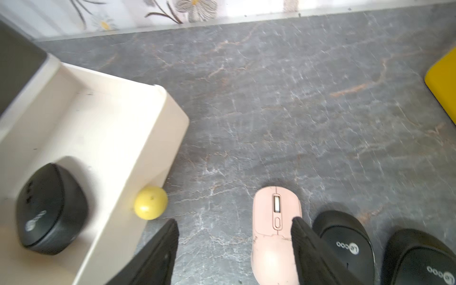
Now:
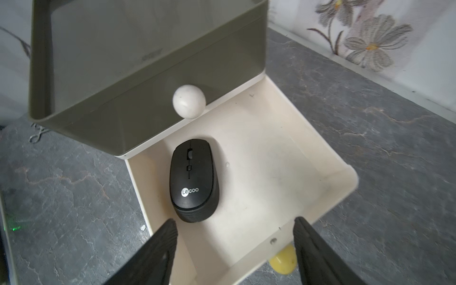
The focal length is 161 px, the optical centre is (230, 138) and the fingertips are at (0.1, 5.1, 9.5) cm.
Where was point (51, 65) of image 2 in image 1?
out of view
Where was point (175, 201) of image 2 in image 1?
[24, 243]
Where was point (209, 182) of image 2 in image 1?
[59, 196]
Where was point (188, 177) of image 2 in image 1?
[30, 208]
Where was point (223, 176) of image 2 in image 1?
[88, 182]
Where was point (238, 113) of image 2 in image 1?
[84, 118]
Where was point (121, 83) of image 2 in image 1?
out of view
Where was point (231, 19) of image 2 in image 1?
out of view
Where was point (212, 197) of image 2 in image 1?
[66, 206]
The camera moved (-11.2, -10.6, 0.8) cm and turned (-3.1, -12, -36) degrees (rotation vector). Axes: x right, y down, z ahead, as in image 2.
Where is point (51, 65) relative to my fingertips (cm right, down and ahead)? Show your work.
Same point in image 1: out of view, so can't triangulate
Estimated depth ~ 14.1 cm
Right of the camera ~ -15.9 cm
Down from the camera ~ -6.0 cm
From the fingertips = (right, down, depth) - fingertips = (-15.9, -6.0, 14.1) - (0.1, 5.1, 9.5) = (-16.0, -11.1, 4.6) cm
Between the fingers? no
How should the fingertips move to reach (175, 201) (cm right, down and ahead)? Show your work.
Same point in image 1: (24, 243)
Lens distortion: small
Corrected for the turn = (24, 243) rotated by (3.1, 12, 36) degrees = (82, 111)
Parallax in x = 82 - 175 = -93 px
Pixels from centre = 82 - 230 = -148 px
Depth = (focal length * move right - pixels from centre * move ahead) / parallax = (161 * (-11.2) - (-148) * 0.8) / (-93) = (-1803.2 - (-118.4)) / (-93) = -1684.8 / (-93) = 18.1 cm
Right of the camera ~ -6.3 cm
Down from the camera ~ 6.7 cm
From the fingertips = (right, down, depth) - fingertips = (-6.3, 6.7, 18.1) - (0.1, 5.1, 9.5) = (-6.4, 1.6, 8.6) cm
Between the fingers? no
